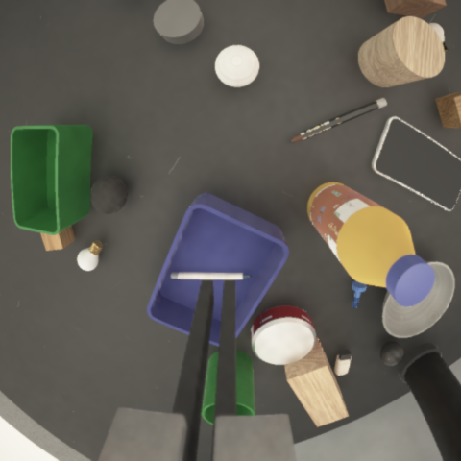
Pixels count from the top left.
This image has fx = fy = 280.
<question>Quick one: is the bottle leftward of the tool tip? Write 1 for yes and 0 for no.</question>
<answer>0</answer>
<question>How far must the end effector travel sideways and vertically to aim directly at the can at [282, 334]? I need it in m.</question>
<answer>0.066 m to the right, 0.155 m down</answer>
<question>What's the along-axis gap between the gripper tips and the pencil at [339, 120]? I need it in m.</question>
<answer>Approx. 0.173 m</answer>
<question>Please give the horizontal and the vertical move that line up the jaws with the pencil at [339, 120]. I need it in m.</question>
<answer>0.118 m to the right, 0.098 m up</answer>
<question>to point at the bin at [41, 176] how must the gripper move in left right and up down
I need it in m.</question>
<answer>0.235 m to the left, 0.047 m up</answer>
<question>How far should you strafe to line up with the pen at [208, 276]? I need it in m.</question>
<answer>0.024 m to the left</answer>
